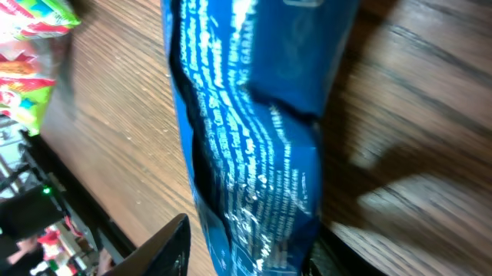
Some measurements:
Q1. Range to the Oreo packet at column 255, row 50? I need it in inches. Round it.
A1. 2

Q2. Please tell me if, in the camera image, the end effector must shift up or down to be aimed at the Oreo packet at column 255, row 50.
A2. up

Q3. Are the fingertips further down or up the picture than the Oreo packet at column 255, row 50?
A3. down

